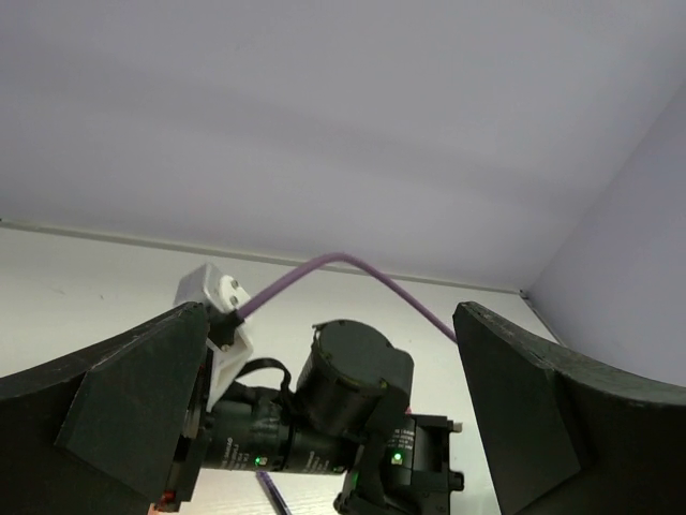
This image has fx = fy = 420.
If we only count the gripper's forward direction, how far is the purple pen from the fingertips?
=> 1.6 cm
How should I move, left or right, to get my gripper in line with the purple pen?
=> Left
